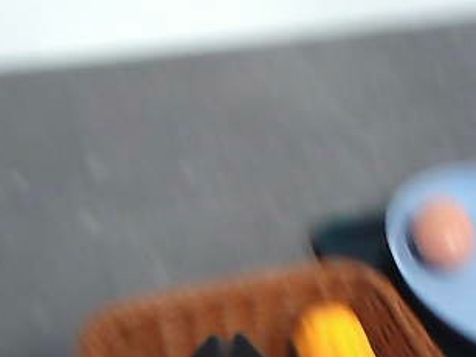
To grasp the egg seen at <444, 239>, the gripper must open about 4.8 cm.
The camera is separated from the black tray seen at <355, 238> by 57.2 cm.
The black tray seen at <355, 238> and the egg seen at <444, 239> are 7.4 cm apart.
